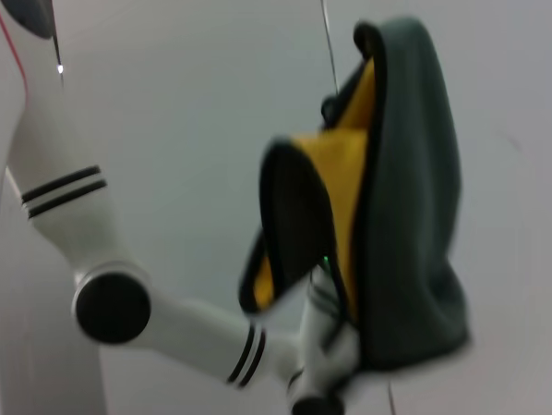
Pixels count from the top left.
From the viewpoint of this photo, the spot at pixel column 270, row 398 is 75.4 centimetres away.
The spot at pixel column 194, row 61 has a depth from the camera of 79.8 centimetres.
The distance separating the spot at pixel column 270, row 398 and the spot at pixel column 195, row 386 is roughly 10.4 centimetres.
